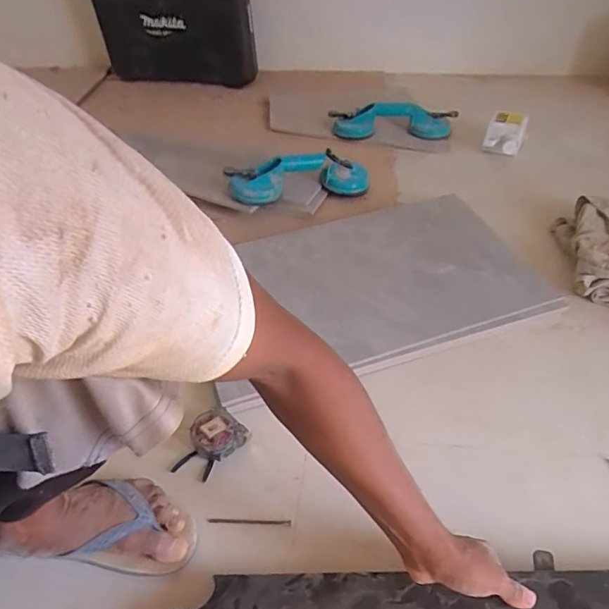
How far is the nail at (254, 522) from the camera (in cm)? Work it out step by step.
Edge pixels: (207, 521), (291, 522)
True span ≈ 10.5 cm
Apparent span = √((291 − 207)² + (522 − 521)²) = 84 px
Focal length ≈ 490 px
Distance = focal length × true span / apparent span = 490 × 10.5 / 84 = 61.2 cm
